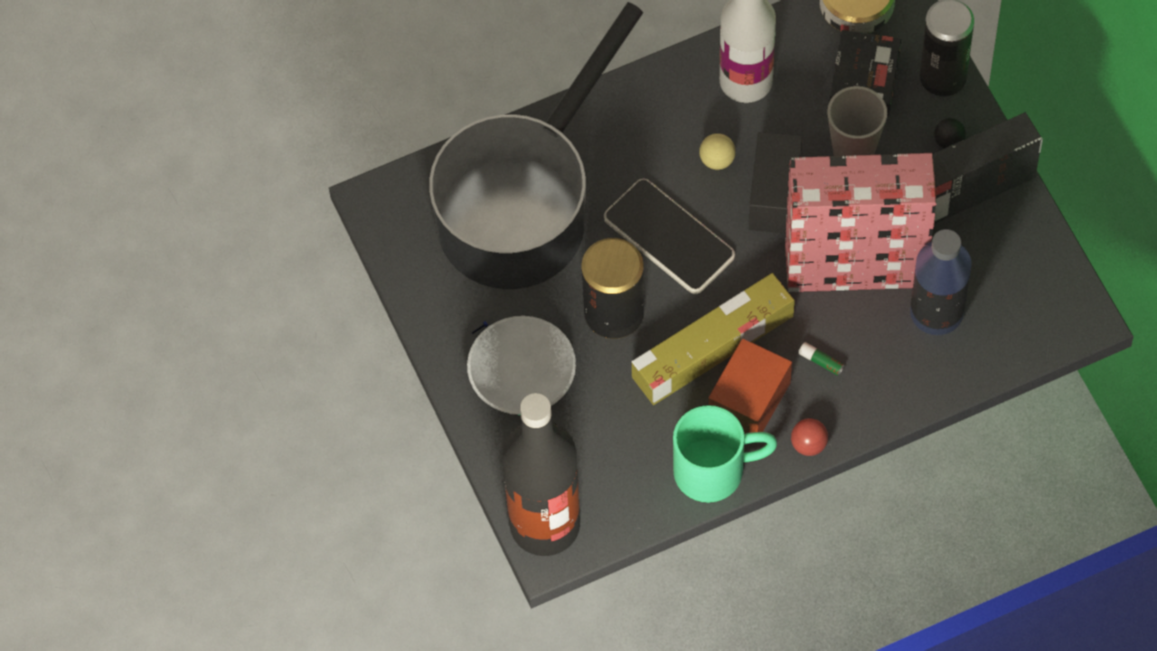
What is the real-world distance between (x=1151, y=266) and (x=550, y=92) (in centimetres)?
99.9

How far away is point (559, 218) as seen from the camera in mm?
4268

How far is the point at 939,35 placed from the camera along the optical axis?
421.0 cm

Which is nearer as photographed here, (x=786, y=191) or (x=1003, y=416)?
(x=786, y=191)

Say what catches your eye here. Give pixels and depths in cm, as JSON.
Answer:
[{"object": "pot", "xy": [519, 185], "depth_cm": 428.7}, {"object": "mug", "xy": [713, 453], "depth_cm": 414.1}]

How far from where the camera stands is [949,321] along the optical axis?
13.690 feet

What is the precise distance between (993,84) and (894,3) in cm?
49.7

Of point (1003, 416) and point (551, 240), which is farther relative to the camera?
point (1003, 416)

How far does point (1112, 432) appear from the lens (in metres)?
4.946

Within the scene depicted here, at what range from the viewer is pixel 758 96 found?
4324 mm

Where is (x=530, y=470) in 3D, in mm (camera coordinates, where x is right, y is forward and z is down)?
(-49, 3917, 148)

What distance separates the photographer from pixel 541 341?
13.762 feet

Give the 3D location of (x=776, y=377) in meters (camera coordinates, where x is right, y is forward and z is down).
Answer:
(0.213, 4.122, 0.056)

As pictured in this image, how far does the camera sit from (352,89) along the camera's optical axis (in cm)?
519.1

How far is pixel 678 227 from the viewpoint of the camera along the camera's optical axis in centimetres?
425.5

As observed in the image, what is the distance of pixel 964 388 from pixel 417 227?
0.632m

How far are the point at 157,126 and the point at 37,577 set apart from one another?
663 millimetres
